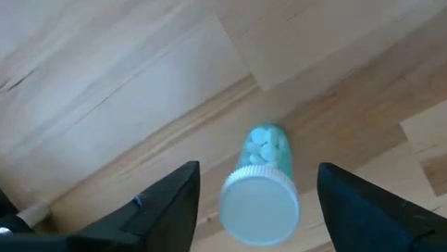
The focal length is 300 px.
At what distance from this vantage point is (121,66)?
15.4cm

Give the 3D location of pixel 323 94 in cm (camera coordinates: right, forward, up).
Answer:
(4.7, 13.9, 1.5)

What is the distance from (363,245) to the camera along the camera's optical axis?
7.5cm

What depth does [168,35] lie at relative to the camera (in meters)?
0.14

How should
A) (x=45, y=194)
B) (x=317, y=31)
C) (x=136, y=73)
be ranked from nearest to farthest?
(x=317, y=31) < (x=136, y=73) < (x=45, y=194)

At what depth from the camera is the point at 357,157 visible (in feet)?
0.47

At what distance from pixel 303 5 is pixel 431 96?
0.234ft

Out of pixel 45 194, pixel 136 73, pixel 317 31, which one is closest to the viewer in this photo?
pixel 317 31

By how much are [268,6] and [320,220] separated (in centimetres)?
11.2

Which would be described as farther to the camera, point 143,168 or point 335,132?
point 143,168

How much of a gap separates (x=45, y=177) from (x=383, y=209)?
185 millimetres

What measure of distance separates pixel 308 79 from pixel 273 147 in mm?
39

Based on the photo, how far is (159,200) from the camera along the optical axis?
7.5 centimetres

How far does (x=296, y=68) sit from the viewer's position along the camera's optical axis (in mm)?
138

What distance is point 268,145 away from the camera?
0.13m

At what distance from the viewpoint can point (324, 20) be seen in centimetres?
13.0

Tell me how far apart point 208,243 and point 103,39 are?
0.412ft

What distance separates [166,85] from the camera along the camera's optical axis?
0.500 ft

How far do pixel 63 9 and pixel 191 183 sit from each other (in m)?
0.12

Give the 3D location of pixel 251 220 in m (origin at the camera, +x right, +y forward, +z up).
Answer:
(0.009, 0.093, -0.029)

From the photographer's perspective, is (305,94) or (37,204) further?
(37,204)

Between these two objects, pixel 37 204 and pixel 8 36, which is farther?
pixel 37 204

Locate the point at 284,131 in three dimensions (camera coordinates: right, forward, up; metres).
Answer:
(0.030, 0.148, -0.003)
